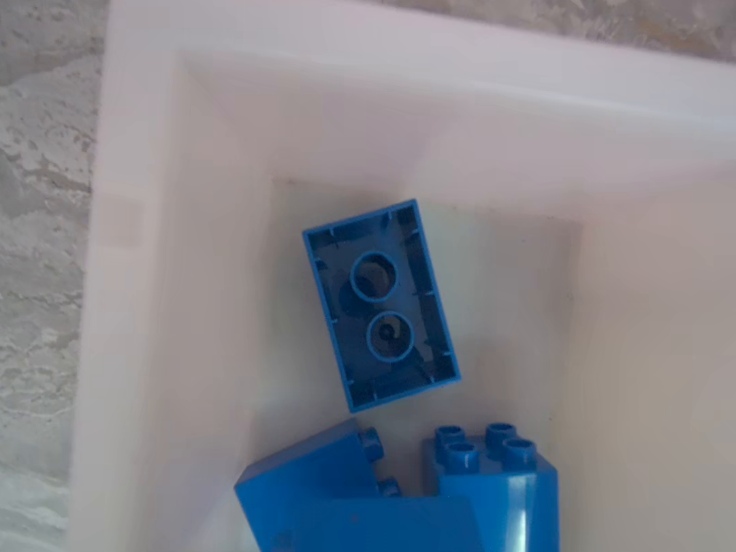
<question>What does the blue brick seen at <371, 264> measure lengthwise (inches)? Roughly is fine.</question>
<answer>Estimated 2 in.</answer>
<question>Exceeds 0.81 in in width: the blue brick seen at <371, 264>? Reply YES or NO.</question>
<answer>YES</answer>
